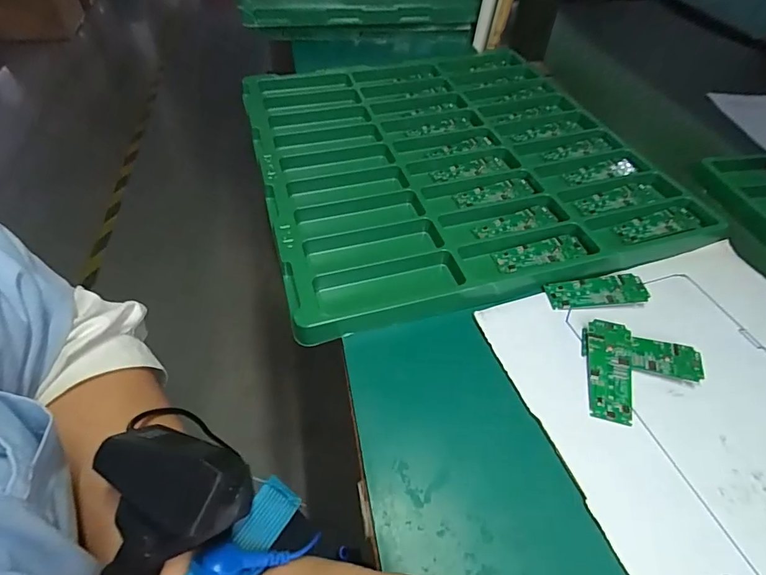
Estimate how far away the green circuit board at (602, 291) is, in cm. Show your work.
Opposite edges: (546, 295), (646, 287)
True size ~ 7.6 cm
Size in pixels = sqrt((646 - 546)**2 + (295 - 287)**2) = 100 px
Focal length ~ 440 px
Distance = focal length * true size / size in pixels = 440 * 7.6 / 100 = 33.4 cm
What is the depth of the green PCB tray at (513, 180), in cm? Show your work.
Opposite edges: (290, 317), (724, 222)
True size ~ 45.6 cm
Size in pixels = sqrt((724 - 290)**2 + (317 - 222)**2) = 444 px
Distance = focal length * true size / size in pixels = 440 * 45.6 / 444 = 45.2 cm
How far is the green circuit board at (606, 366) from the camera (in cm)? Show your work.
Opposite edges: (605, 321), (609, 421)
True size ~ 6.7 cm
Size in pixels = sqrt((609 - 605)**2 + (421 - 321)**2) = 100 px
Distance = focal length * true size / size in pixels = 440 * 6.7 / 100 = 29.5 cm
